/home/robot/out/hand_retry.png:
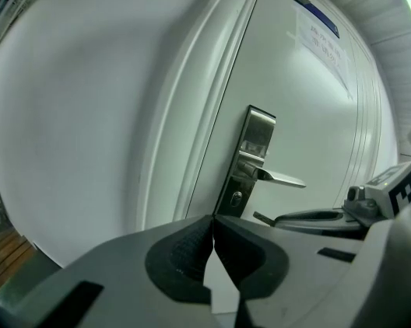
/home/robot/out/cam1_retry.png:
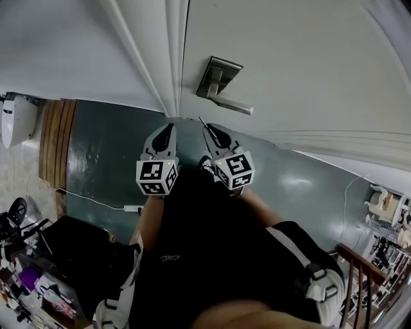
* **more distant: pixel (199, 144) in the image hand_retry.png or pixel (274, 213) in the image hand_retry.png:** pixel (274, 213) in the image hand_retry.png
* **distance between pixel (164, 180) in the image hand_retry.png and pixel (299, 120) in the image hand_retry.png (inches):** 14
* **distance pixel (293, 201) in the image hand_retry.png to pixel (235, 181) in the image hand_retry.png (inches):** 8
